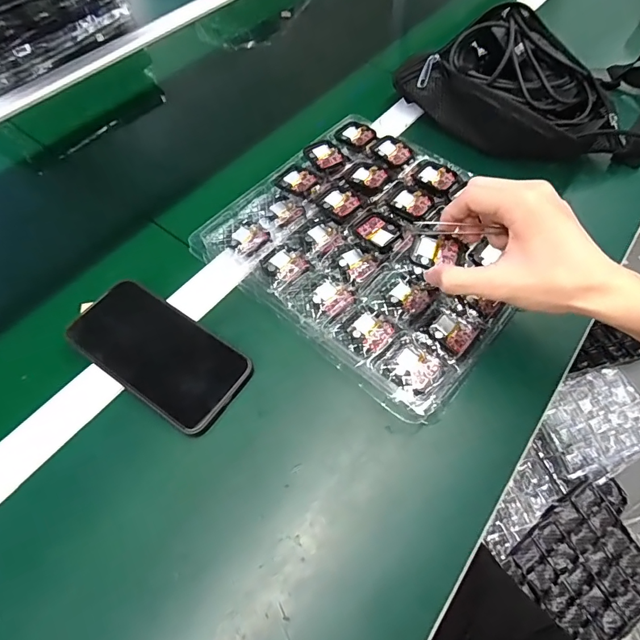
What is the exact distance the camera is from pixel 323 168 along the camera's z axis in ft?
1.554

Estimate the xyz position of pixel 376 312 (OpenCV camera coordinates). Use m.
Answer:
(0.052, -0.008, 0.390)

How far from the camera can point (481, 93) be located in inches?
17.61

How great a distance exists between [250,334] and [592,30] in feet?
2.696

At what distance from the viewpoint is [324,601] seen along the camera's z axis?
0.302 meters

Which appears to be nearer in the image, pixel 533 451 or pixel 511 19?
pixel 511 19

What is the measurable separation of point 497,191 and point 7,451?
436 mm

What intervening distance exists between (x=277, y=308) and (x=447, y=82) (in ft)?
1.140

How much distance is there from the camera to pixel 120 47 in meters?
0.695

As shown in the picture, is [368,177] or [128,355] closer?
[128,355]

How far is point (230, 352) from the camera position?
1.256 ft

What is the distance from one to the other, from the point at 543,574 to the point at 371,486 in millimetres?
720

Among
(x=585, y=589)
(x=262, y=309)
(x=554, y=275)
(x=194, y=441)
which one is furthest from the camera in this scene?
(x=585, y=589)

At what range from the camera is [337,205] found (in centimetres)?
43.9

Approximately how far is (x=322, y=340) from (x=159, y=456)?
16.0 centimetres

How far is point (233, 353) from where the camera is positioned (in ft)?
1.255

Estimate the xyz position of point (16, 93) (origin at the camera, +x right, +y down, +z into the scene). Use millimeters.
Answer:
(-431, -323, 617)

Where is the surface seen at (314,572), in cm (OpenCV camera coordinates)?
(-0.3, 17.7, 30.9)

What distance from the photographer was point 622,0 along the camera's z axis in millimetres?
722

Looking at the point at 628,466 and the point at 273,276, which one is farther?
the point at 628,466

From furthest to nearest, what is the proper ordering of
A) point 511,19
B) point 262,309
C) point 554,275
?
point 511,19, point 262,309, point 554,275

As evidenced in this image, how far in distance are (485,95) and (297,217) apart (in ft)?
0.809

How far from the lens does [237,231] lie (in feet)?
1.462
